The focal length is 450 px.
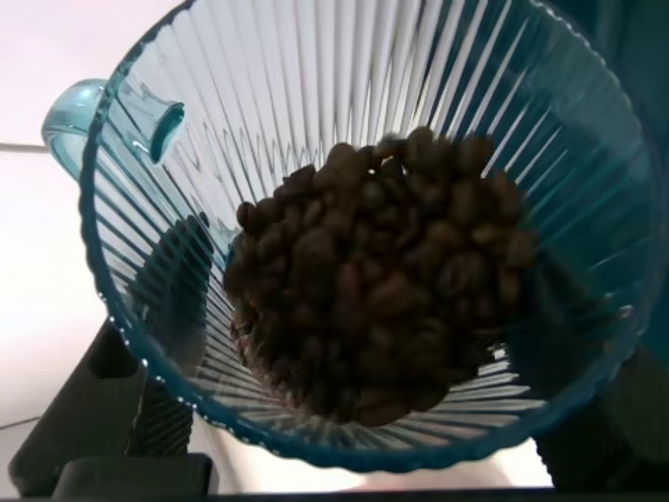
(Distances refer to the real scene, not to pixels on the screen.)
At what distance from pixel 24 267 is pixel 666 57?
0.429 m

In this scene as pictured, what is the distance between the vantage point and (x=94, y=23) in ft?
0.778

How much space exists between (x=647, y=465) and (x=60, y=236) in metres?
0.375

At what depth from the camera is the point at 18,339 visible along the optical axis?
404mm

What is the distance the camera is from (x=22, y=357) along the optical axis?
1.400 ft

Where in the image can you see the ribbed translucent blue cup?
[289, 84]

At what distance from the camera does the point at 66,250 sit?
0.348 meters

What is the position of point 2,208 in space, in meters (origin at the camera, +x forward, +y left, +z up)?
(0.298, 0.232, 0.030)

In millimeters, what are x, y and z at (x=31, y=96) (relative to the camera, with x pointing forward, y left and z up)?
(252, 178, 91)

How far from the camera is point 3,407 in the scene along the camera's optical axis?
477 mm

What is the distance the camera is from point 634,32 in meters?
0.213

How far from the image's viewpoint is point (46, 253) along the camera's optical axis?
1.125ft

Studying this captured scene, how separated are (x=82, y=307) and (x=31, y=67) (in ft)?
0.775

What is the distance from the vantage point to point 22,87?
0.247 m
